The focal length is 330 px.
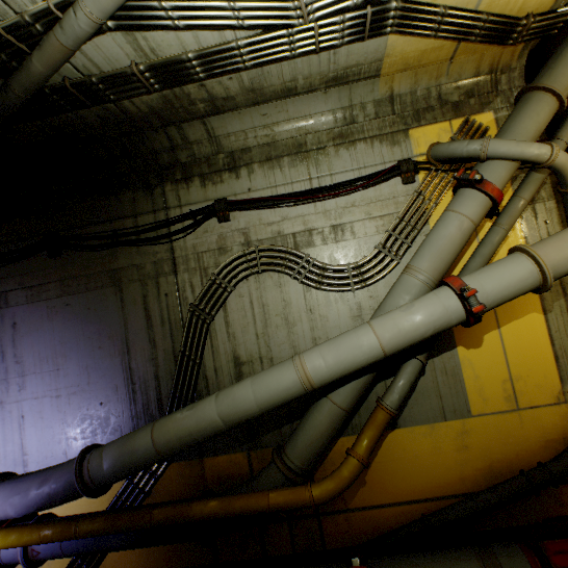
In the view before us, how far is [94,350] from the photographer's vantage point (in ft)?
18.6

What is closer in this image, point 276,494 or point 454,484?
point 276,494

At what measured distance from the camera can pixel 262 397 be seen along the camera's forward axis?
4014mm

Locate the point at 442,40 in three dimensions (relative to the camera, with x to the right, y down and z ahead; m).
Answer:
(2.13, -3.28, 4.34)

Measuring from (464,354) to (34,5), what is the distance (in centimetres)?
642

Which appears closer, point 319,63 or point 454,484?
point 319,63

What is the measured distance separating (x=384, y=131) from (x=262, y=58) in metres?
2.22

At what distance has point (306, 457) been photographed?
4.37 meters

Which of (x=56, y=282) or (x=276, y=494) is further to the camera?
(x=56, y=282)

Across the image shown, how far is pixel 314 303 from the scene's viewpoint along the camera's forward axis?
522cm

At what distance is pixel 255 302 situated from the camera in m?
5.35

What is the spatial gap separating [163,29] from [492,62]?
184 inches

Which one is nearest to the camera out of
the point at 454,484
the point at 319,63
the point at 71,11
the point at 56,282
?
the point at 71,11

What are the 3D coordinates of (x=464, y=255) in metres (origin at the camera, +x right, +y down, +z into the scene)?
(2.75, -0.44, 4.95)

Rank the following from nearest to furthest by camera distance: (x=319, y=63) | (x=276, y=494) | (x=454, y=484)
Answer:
(x=276, y=494), (x=319, y=63), (x=454, y=484)

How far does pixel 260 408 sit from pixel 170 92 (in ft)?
14.2

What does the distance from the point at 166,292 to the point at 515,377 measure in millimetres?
5503

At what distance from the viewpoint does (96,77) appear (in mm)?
4019

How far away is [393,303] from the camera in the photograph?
14.3 feet

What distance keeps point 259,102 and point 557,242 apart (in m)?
4.42

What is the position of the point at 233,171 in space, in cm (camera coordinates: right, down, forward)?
(-83, -188, 555)

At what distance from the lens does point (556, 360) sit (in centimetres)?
467

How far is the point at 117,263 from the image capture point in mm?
5721
